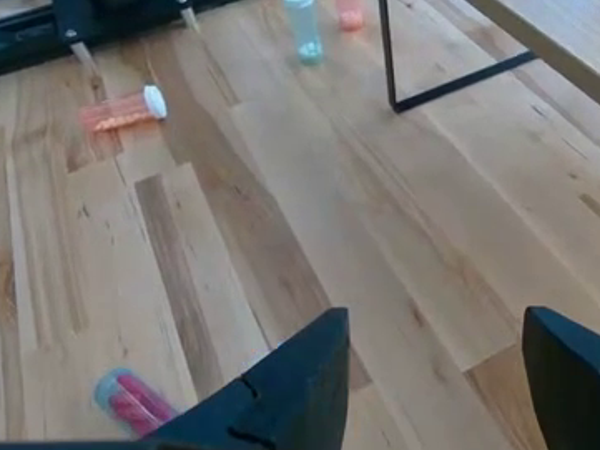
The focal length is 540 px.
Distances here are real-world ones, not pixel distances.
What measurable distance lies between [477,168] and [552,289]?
0.11 metres

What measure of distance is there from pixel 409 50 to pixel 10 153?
0.34 meters

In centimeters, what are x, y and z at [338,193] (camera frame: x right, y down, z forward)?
(2.8, -2.2, 38.1)

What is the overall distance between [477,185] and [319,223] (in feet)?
0.37

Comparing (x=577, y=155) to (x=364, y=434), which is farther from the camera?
(x=577, y=155)

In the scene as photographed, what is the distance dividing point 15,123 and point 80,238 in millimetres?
169

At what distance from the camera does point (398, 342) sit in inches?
11.71

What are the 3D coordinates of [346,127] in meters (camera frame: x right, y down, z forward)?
(0.038, -0.077, 0.426)

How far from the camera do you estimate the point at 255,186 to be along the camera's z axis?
0.40m

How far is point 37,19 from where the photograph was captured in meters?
0.59

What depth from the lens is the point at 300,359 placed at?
81mm

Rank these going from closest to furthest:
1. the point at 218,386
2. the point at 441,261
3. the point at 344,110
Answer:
1. the point at 218,386
2. the point at 441,261
3. the point at 344,110

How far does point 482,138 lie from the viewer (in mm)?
388

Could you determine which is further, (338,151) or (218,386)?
(338,151)

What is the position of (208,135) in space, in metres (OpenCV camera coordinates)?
(-0.070, -0.071, 0.451)

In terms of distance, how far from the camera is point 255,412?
2.59 inches

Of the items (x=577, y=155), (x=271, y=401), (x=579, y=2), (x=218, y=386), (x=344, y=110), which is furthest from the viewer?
(x=344, y=110)

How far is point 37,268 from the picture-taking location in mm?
392

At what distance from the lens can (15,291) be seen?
1.253 feet

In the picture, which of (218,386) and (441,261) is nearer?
(218,386)

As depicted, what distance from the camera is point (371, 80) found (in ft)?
1.50

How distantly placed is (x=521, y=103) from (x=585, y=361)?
1.232 ft

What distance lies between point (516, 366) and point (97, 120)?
0.39 meters
